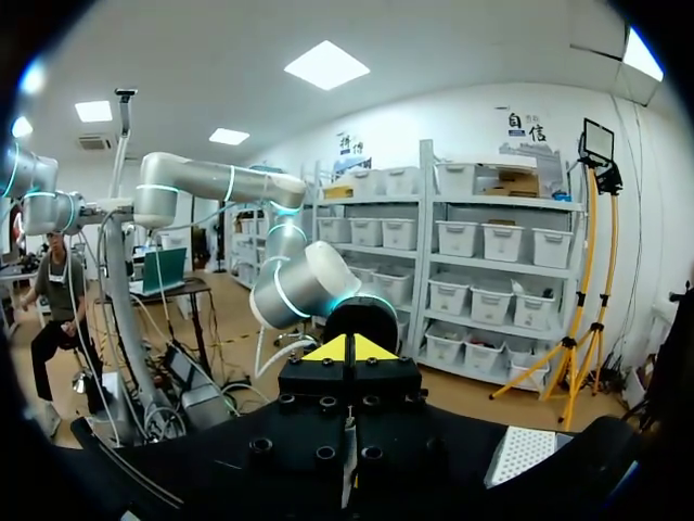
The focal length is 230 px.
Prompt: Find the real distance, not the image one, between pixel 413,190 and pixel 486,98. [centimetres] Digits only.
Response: 128

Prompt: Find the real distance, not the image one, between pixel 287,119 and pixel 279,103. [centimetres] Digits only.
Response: 48

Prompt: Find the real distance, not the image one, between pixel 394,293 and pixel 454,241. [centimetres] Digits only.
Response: 59

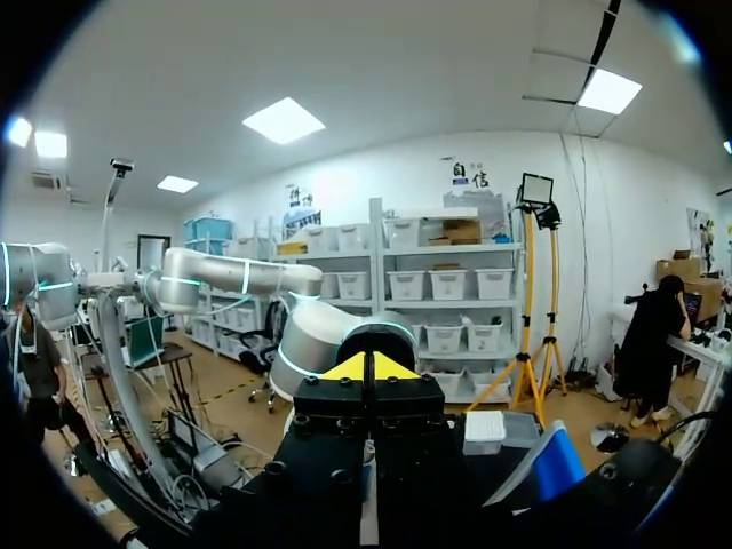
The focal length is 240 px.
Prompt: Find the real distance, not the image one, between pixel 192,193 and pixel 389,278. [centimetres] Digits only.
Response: 399

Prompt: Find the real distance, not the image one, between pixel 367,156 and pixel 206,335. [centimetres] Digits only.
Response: 351

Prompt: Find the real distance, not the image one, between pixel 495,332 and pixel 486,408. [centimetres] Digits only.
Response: 72

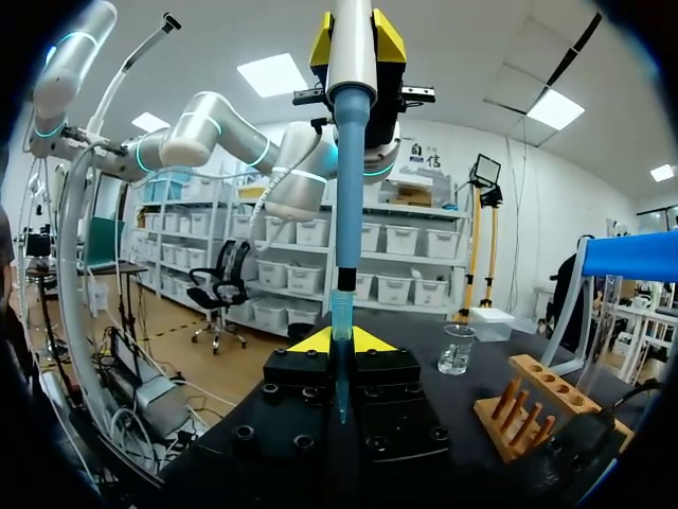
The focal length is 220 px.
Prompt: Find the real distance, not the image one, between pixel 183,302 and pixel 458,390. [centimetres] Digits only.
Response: 298

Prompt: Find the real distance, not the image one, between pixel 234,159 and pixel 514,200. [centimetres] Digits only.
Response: 369

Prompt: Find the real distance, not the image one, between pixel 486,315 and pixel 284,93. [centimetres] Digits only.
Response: 272

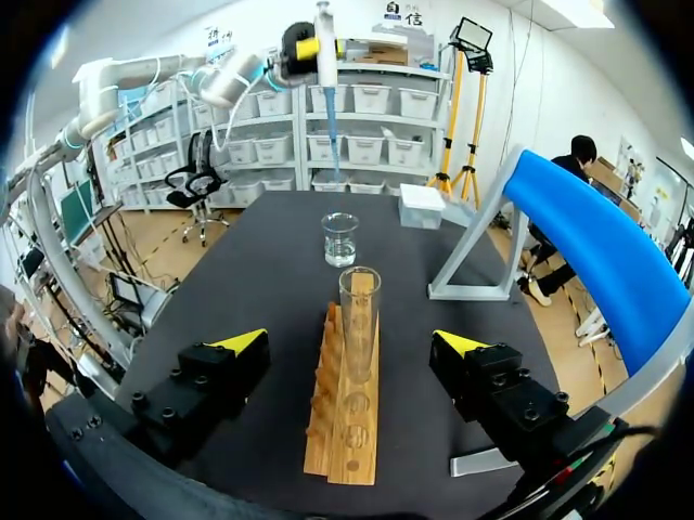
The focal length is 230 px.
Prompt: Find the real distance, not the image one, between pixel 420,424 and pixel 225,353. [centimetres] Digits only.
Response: 24

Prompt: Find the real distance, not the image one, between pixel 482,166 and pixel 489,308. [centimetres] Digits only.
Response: 228

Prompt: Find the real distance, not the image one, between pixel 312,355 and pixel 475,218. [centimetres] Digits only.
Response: 29

